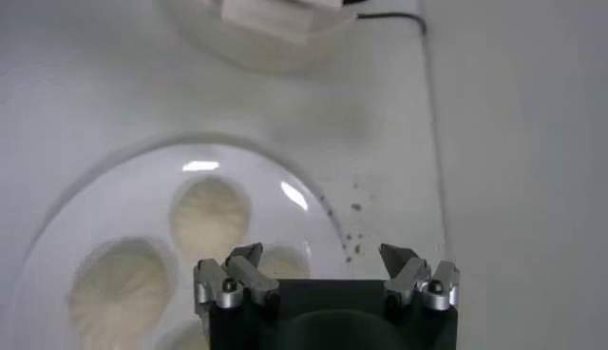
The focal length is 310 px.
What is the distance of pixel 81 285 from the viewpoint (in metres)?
0.293

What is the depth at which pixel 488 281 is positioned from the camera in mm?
407

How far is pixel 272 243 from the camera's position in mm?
361

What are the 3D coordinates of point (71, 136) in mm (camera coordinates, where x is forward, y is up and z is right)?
(321, 42, -246)

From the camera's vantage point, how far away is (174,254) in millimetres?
328

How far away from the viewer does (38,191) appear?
305mm

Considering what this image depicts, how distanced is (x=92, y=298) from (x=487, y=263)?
461mm

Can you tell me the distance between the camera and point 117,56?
13.66 inches

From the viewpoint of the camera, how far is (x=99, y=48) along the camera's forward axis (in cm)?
34.3

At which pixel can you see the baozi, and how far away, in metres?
[209,214], 0.345 metres

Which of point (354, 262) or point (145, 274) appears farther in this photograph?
point (354, 262)

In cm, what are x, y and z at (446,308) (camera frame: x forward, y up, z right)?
(14.7, -6.3, 6.6)

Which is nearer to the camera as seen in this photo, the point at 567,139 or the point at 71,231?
the point at 71,231

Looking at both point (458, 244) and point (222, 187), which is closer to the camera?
point (222, 187)

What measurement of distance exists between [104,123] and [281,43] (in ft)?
0.761

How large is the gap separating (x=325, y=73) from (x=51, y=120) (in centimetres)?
31.7

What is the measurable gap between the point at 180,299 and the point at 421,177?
342 mm

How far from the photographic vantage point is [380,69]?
17.68 inches
